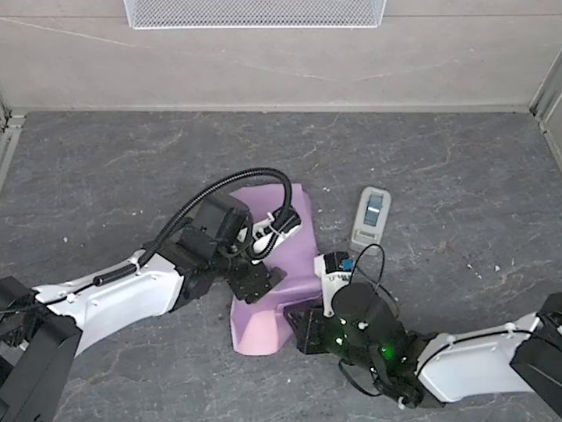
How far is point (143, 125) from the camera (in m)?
1.21
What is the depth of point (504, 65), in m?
1.19
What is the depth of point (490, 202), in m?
1.08
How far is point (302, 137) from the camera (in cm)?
118.6
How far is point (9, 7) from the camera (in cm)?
106.9
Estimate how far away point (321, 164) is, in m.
1.14
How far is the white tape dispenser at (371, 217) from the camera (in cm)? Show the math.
Physical span ~ 11.7 cm
Edges: (364, 248), (378, 186)
Span in pixels = sqrt((378 - 364)**2 + (248 - 186)**2) = 64 px
Focal length ~ 570 px
Depth = focal length * physical span / span in pixels = 570 * 11.7 / 64 = 104.2 cm
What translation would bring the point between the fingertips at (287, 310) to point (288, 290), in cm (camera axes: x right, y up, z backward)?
-0.1, 3.7, 2.6
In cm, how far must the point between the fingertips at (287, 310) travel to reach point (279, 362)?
8.0
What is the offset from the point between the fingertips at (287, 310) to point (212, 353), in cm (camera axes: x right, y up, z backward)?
-11.9, -6.6, 1.0
